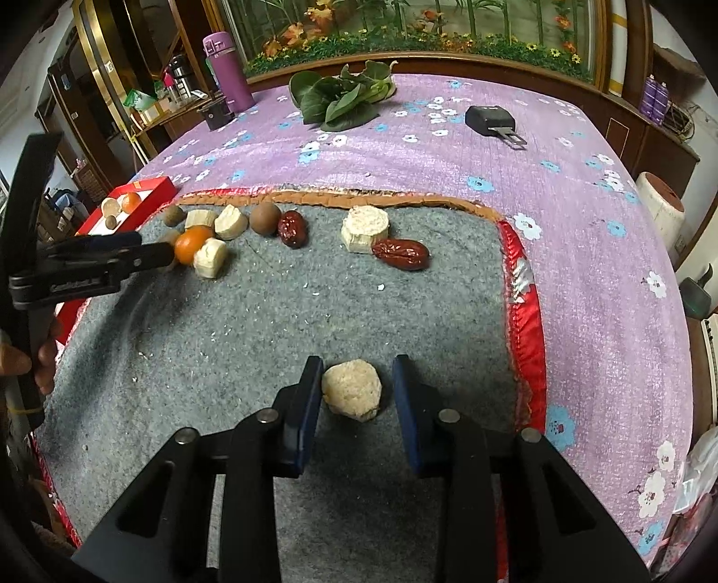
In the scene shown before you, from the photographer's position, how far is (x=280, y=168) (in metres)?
0.260

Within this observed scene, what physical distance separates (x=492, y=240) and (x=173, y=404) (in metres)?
0.213

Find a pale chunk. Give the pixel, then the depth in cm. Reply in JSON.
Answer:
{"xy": [352, 388], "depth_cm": 10.9}

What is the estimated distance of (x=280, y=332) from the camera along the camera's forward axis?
148mm

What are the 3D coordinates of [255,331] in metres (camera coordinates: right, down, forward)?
(-0.058, 0.021, 0.151)

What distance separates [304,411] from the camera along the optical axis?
3.18 inches

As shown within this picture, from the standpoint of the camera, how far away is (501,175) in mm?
201

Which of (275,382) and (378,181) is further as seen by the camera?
(378,181)

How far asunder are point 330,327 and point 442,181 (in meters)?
0.150

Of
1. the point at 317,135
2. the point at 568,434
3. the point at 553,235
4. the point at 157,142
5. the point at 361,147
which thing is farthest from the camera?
the point at 157,142

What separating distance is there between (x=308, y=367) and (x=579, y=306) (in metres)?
0.154

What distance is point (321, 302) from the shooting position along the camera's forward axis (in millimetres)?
154

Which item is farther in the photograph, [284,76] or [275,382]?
[284,76]

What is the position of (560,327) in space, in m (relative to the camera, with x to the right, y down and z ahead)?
(0.112, 0.018, 0.121)

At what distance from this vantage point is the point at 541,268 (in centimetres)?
14.4

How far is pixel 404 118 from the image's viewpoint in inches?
11.65

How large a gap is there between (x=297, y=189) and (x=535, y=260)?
0.187 m

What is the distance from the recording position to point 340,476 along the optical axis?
0.102 m
